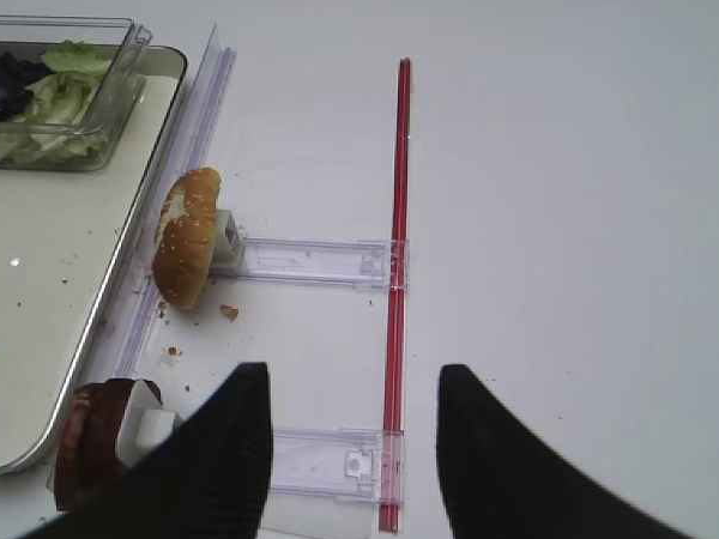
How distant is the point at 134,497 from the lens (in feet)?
0.239

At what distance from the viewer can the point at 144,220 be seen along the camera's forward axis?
0.429 m

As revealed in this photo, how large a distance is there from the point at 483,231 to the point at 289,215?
143 mm

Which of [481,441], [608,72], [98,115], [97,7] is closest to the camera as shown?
[481,441]

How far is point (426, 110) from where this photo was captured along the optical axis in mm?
497

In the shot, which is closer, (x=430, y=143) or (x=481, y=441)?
(x=481, y=441)

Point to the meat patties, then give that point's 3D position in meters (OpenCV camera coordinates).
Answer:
(90, 440), at (-0.128, 0.081, 0.284)

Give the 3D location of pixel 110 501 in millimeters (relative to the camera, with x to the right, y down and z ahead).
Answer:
(-30, 28, 72)

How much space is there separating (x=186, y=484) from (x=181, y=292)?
0.289 meters

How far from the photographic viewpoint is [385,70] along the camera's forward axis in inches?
20.74

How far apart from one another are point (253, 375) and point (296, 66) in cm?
46.9

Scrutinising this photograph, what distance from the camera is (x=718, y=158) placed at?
1.524 feet

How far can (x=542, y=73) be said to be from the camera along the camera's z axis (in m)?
0.524

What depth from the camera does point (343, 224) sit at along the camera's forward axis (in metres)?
0.427

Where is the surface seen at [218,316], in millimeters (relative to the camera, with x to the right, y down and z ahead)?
(-92, 31, 384)

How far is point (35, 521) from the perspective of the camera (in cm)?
31.3

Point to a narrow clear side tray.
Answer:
(318, 262)

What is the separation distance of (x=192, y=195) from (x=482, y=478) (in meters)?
0.289

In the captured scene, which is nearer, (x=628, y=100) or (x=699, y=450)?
(x=699, y=450)
